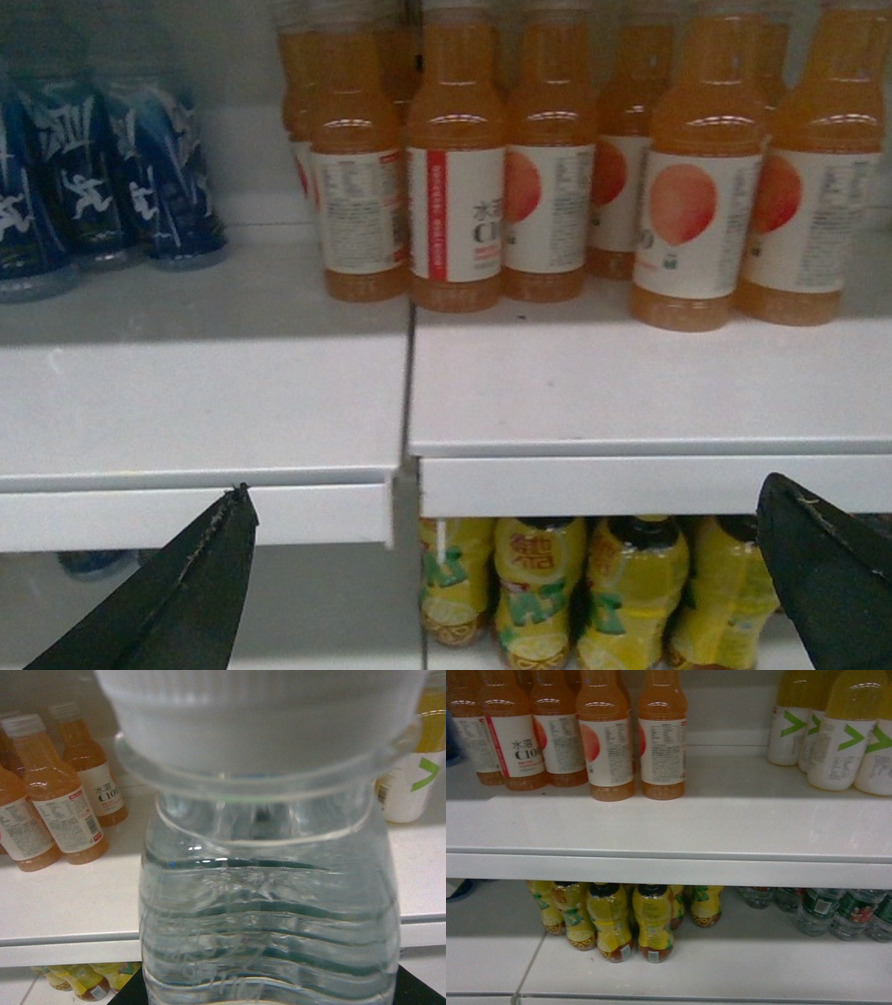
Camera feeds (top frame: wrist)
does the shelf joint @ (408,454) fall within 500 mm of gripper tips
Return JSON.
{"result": true}

